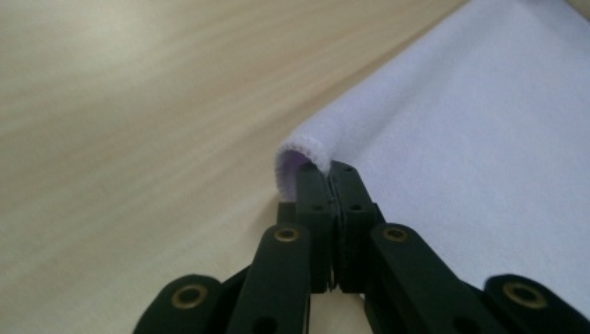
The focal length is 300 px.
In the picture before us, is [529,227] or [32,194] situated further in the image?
[529,227]

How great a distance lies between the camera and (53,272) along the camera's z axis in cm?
10.6

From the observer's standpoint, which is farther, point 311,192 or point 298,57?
point 298,57

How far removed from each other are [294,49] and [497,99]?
14.1 centimetres

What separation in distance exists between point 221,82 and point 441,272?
0.144 metres

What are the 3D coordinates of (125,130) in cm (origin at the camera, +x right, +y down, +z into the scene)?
(-7.7, -1.7, 13.7)

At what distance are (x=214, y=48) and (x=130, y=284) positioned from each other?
132 millimetres

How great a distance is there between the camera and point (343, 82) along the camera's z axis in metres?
0.192

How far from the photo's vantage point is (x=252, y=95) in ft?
0.548

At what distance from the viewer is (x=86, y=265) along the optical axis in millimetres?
109

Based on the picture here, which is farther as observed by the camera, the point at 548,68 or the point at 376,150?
the point at 548,68

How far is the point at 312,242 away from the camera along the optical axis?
3.08 inches

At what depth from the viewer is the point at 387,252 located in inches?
2.56

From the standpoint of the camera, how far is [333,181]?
0.310ft

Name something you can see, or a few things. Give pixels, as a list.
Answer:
- curled hem (299, 149)

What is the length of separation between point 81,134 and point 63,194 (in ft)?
0.093

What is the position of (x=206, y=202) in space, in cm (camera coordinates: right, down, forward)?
(-3.8, 1.5, 13.1)

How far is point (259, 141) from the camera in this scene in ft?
0.505
